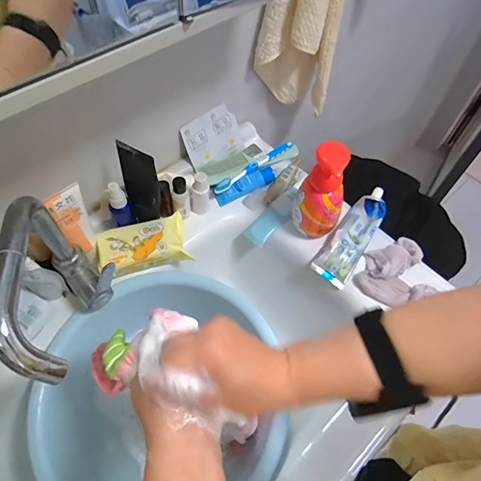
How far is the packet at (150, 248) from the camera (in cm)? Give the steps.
Edges: (98, 258), (183, 236)
Real size parallel to the image plane ≈ 13.0 cm
Size in pixels = √((183 - 98)² + (258 - 236)²) = 88 px
Focal length ≈ 380 px
Distance = focal length × real size / size in pixels = 380 × 13.0 / 88 = 56.1 cm
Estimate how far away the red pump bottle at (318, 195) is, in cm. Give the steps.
Edges: (341, 143), (306, 237)
Real size parallel to the image plane ≈ 14.5 cm
Size in pixels = √((341 - 306)² + (237 - 143)²) = 100 px
Distance = focal length × real size / size in pixels = 380 × 14.5 / 100 = 55.1 cm
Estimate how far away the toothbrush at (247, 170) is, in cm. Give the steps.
Edges: (213, 192), (291, 142)
Real size parallel to the image plane ≈ 16.0 cm
Size in pixels = √((291 - 213)² + (192 - 142)²) = 93 px
Distance = focal length × real size / size in pixels = 380 × 16.0 / 93 = 65.4 cm
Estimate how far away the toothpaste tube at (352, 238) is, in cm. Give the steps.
Edges: (383, 190), (324, 278)
Real size parallel to the image plane ≈ 16.8 cm
Size in pixels = √((383 - 324)² + (278 - 190)²) = 106 px
Distance = focal length × real size / size in pixels = 380 × 16.8 / 106 = 60.2 cm
